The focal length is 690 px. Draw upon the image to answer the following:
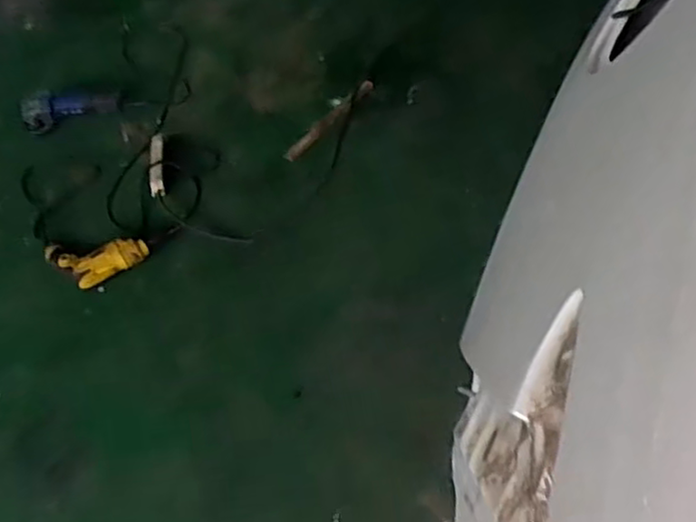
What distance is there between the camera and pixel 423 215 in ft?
4.98

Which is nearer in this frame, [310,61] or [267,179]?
[267,179]

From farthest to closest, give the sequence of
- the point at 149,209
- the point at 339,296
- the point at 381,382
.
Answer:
the point at 149,209 > the point at 339,296 > the point at 381,382

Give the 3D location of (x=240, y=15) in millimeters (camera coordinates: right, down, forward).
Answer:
(-352, -804, 2273)

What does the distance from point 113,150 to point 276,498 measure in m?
1.03

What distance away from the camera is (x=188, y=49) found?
83.30 inches

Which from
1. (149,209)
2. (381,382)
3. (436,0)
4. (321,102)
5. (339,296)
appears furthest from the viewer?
(436,0)

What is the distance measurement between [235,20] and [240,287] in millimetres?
1142

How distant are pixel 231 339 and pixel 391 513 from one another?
0.49 m

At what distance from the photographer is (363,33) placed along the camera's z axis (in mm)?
2099

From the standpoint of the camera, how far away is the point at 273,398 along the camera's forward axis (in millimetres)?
1343

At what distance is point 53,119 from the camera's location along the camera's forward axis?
6.013ft

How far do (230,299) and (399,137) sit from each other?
0.58m

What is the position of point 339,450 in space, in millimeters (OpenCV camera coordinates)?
(-16, 342, 1248)

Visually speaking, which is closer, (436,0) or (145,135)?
(145,135)

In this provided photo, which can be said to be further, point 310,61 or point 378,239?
point 310,61

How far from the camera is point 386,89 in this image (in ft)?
6.20

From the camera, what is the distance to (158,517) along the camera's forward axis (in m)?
1.30

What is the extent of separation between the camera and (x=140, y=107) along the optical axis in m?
1.93

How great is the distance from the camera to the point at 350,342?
1376 millimetres

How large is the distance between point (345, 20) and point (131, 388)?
1326 mm

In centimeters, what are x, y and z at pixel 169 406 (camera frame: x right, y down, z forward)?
(-35.6, 29.1, 138.5)

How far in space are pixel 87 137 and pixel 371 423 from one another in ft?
3.74
